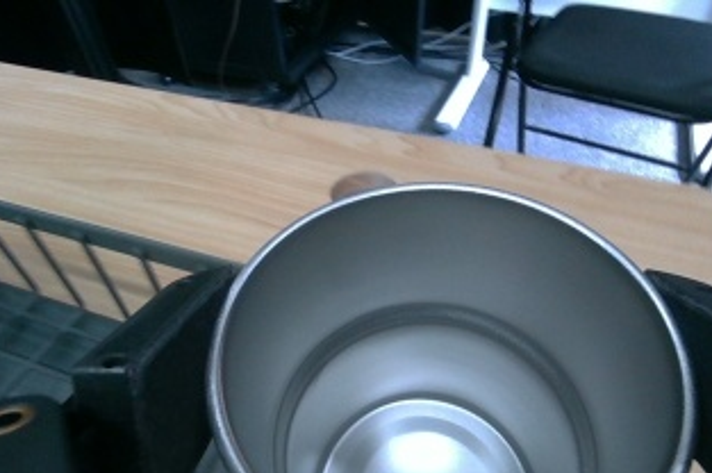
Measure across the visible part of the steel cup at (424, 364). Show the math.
Real size ≈ 7.4 cm
Edge pixels: (210, 364), (685, 364)
Apparent size = 685 − 210 = 475 px
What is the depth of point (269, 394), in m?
0.10
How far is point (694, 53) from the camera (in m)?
0.88
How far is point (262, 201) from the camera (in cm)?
35.2
